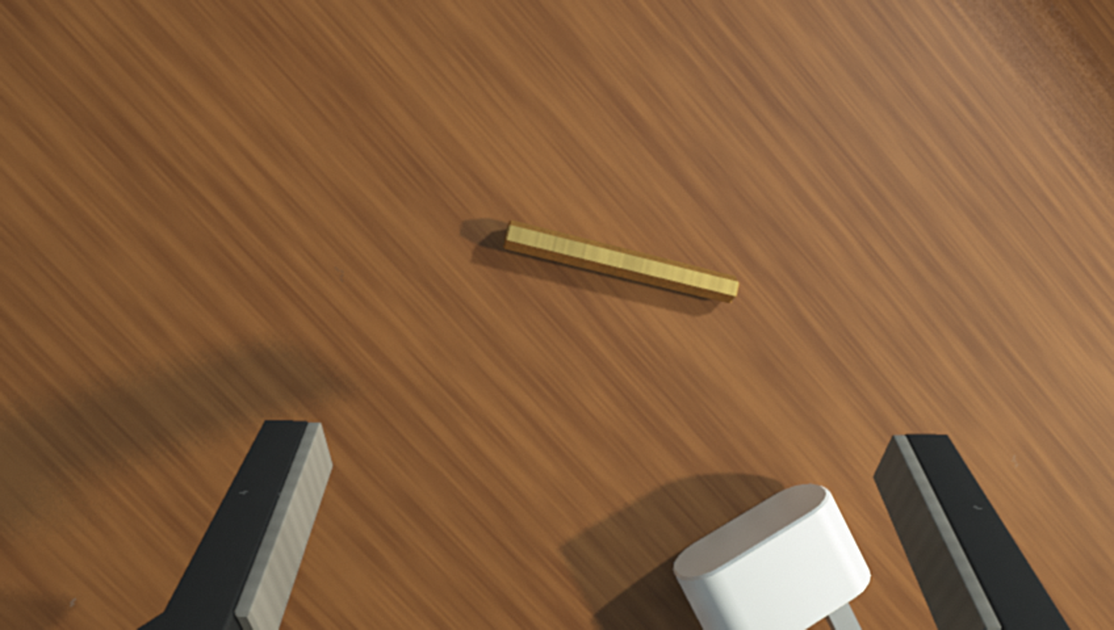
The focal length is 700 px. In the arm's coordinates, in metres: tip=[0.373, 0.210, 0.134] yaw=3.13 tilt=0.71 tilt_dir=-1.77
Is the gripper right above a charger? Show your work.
Charger: pixel (777, 567)
Where the gripper would land, going straight down: (558, 412)
Error right in the image ≈ 0.052 m
Error up in the image ≈ -0.036 m
Image right, in the arm's axes = (cos(yaw), sin(yaw)) = (cos(3.13), sin(3.13)) = (-1.000, 0.012)
Image up, in the arm's axes = (-sin(yaw), cos(yaw)) = (-0.012, -1.000)
Move = error right × image right + error up × image up = 0.052 × (-1.000, 0.012) + (-0.036) × (-0.012, -1.000) = (-0.052, 0.037) m
Goal = tip + move = (0.373, 0.210) + (-0.052, 0.037) = (0.321, 0.247) m
Length of the move = √((-0.052)² + 0.037²) = 0.064 m
Lined up (within 0.02 m)? 0.064 ≥ 0.02, so no
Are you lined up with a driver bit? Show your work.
Driver bit: pixel (620, 261)
Where the gripper would land, going straight down: (558, 412)
Error right in the image ≈ 0.015 m
Error up in the image ≈ 0.040 m
Image right, in the arm's axes = (cos(yaw), sin(yaw)) = (cos(3.13), sin(3.13)) = (-1.000, 0.012)
Image up, in the arm's axes = (-sin(yaw), cos(yaw)) = (-0.012, -1.000)
Move = error right × image right + error up × image up = 0.015 × (-1.000, 0.012) + 0.040 × (-0.012, -1.000) = (-0.015, -0.040) m
Goal = tip + move = (0.373, 0.210) + (-0.015, -0.040) = (0.358, 0.170) m
Length of the move = √((-0.015)² + (-0.040)²) = 0.043 m
Lined up (within 0.02 m)? 0.043 ≥ 0.02, so no
